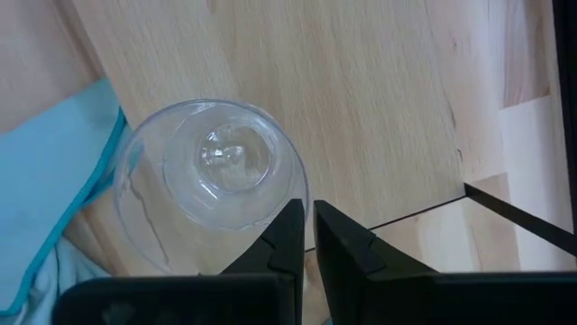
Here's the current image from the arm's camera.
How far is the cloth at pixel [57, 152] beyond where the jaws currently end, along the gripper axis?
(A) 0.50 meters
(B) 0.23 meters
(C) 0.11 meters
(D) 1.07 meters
C
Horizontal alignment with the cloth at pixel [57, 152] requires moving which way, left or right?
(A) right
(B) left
B
